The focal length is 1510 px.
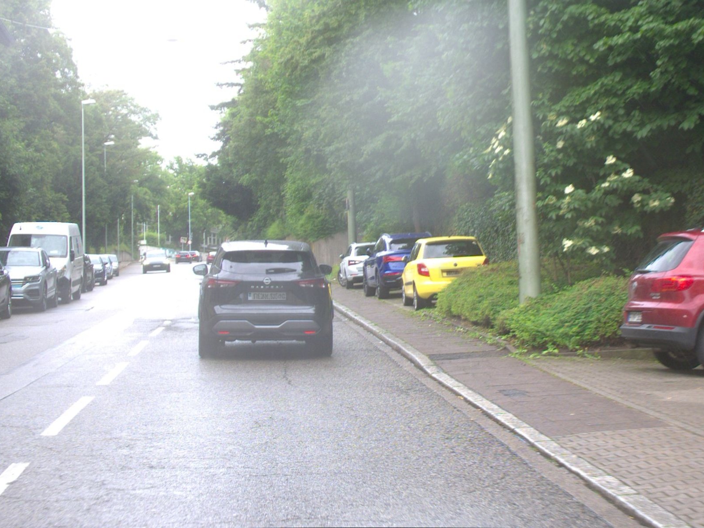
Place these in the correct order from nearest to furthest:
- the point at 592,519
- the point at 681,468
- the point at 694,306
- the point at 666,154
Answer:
the point at 592,519 < the point at 681,468 < the point at 694,306 < the point at 666,154

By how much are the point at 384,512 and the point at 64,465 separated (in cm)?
291

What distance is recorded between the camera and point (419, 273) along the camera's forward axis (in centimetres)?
3256

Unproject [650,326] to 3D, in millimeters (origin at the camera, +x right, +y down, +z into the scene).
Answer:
(3338, 693, 16821)

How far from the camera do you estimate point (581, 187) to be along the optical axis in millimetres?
21550

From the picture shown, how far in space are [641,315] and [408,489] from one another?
765cm

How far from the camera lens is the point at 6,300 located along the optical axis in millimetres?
33082

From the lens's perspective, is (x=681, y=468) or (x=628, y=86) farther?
(x=628, y=86)

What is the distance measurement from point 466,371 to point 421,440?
5.90 meters

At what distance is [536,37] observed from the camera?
21.2 metres

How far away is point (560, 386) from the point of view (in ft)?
52.9

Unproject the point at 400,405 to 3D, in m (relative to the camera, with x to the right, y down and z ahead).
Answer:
(0.48, 1.40, 15.09)

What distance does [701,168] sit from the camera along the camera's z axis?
22.8 meters

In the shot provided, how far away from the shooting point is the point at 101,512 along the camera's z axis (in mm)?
8932

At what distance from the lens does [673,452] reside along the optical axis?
35.5 ft

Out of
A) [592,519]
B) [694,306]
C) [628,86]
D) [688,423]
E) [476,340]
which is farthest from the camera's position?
[476,340]

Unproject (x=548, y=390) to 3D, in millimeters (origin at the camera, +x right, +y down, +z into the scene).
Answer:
(2030, 1305, 15584)

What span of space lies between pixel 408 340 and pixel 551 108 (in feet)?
14.8

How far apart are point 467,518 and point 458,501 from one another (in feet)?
2.11

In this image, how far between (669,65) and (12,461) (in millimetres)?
13024

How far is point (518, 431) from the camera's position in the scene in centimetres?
1260

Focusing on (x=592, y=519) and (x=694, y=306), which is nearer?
(x=592, y=519)

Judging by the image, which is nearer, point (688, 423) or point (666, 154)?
point (688, 423)
